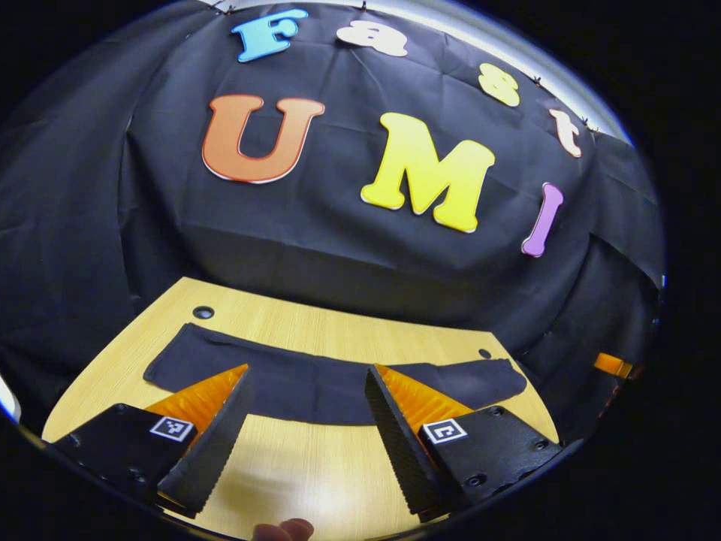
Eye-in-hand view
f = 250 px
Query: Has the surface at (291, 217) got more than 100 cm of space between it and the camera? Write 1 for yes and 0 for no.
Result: 0
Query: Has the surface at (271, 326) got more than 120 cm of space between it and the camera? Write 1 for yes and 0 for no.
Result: 0
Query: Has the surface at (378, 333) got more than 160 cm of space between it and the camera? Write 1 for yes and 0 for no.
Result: 0
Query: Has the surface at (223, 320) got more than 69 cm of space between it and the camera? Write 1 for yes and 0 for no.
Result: 0
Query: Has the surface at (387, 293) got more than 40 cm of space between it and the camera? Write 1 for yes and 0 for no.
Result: 1
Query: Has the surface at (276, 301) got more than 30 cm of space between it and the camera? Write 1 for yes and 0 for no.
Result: 1
